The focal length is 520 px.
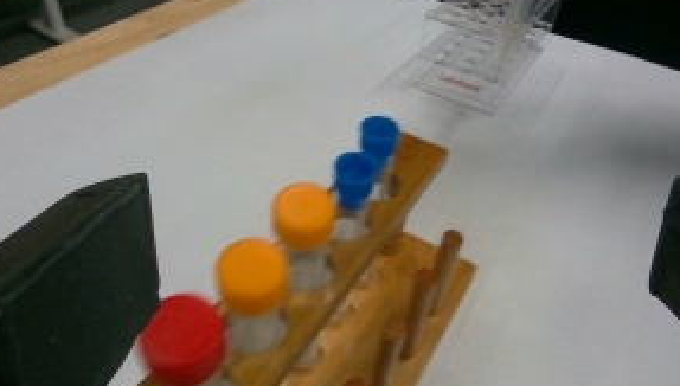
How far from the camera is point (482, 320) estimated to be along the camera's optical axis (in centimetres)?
28.8

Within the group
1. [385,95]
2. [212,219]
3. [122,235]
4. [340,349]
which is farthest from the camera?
[385,95]

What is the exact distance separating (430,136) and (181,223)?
0.206 m

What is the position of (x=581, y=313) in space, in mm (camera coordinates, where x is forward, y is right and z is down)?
(295, 140, 70)

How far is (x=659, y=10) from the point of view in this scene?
0.975m

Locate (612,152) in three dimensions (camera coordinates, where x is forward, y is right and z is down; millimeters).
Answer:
(415, 225, -33)

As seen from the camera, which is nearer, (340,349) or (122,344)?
(122,344)

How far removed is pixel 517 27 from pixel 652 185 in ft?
0.599

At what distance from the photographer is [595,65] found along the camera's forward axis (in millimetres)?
527

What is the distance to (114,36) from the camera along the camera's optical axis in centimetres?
54.9

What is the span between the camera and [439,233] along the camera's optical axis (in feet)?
1.105

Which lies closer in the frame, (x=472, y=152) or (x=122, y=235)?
(x=122, y=235)

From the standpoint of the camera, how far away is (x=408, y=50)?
52.7 centimetres

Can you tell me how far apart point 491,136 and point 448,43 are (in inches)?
3.57

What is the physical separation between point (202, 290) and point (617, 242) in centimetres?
26.8

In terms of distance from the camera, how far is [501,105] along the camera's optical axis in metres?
0.456

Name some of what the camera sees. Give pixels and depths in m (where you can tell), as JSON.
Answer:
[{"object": "clear plastic rack", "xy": [482, 46]}, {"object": "wooden rack", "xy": [375, 282], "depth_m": 0.284}]

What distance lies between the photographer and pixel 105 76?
456 millimetres
